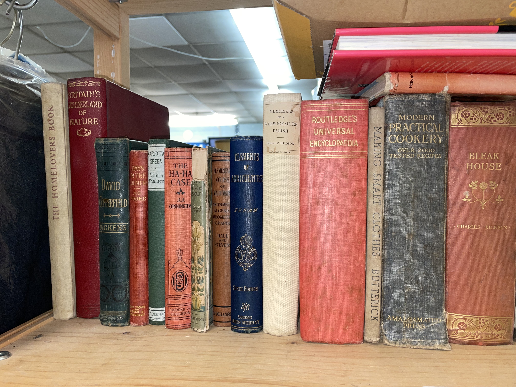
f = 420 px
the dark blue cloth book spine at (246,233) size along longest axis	18.5 centimetres.
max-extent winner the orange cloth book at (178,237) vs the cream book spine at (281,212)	The cream book spine.
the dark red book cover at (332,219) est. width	5.9 centimetres.
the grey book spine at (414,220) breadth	5.2 centimetres.
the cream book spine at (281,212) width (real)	3.0 centimetres.
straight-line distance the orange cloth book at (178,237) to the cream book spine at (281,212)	10.3 centimetres.
